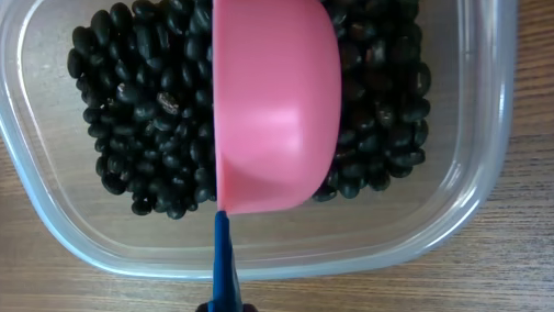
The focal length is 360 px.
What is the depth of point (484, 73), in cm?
8.9
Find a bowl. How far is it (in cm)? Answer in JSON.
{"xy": [336, 236], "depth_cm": 19.4}
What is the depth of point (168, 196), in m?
0.162
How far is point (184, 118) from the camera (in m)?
0.148
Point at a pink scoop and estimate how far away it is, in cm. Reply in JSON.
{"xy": [278, 82], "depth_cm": 10.6}
